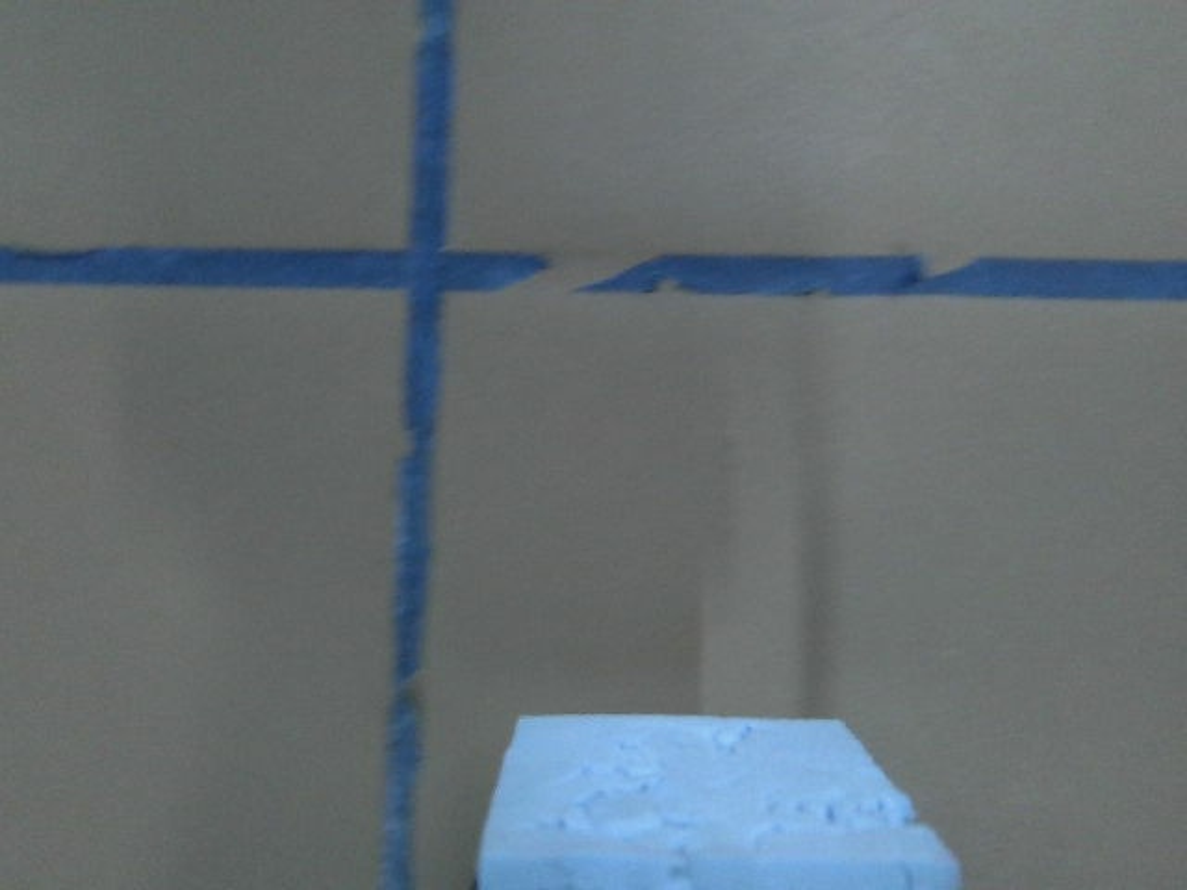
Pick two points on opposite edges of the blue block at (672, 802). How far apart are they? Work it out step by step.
Real size ≈ 6.8 cm
Endpoints: (492, 802), (909, 802)
Size in pixels = 909 - 492 = 417 px
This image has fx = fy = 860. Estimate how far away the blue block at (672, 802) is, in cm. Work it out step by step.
Distance = focal length · real size / size in pixels = 860 · 6.8 / 417 = 14.0 cm
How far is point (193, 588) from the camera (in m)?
0.23
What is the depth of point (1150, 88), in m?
0.22
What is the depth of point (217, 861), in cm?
23.0
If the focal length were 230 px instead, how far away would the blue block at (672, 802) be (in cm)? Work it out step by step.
Distance = focal length · real size / size in pixels = 230 · 6.8 / 417 = 3.8 cm
